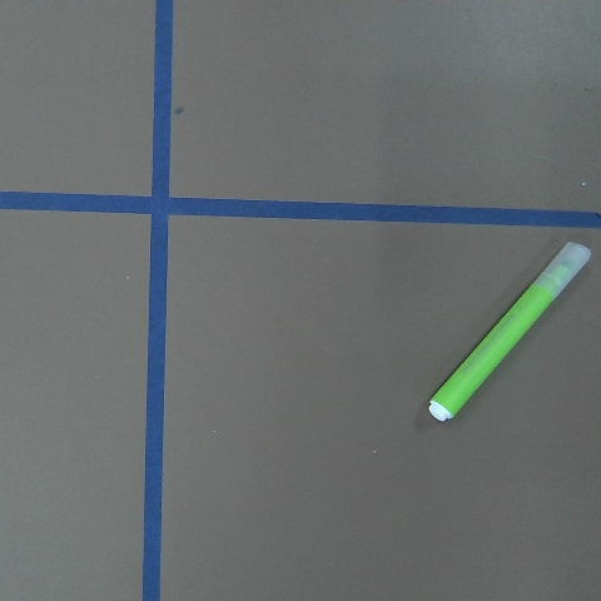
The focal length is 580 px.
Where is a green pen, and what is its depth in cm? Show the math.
Position in the image: (552, 281)
Edges: (435, 416), (583, 246)
Apparent size = √((583 - 435)² + (416 - 246)²) = 225 px
Actual size ≈ 13.5 cm
Distance = focal length · actual size / apparent size = 580 · 13.5 / 225 = 34.8 cm
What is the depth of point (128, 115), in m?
0.33
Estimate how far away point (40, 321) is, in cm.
33.1
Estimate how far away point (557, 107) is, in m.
0.35
